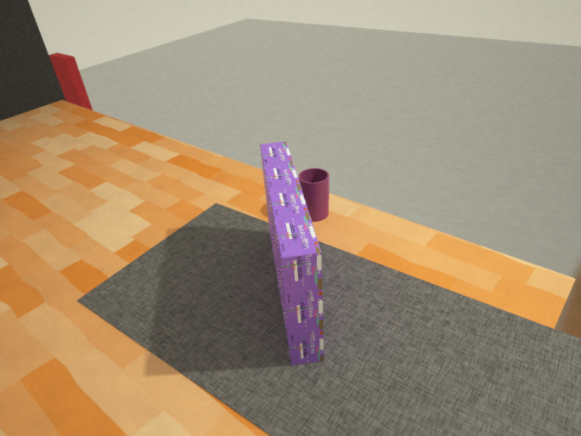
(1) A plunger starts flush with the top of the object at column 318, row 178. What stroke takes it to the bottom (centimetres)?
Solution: 7.0 cm
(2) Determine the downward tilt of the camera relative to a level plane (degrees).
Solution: 35°
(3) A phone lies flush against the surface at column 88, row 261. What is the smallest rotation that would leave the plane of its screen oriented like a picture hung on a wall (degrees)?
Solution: 90°
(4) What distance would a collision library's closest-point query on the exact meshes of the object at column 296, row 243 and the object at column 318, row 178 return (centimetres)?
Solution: 4.5 cm
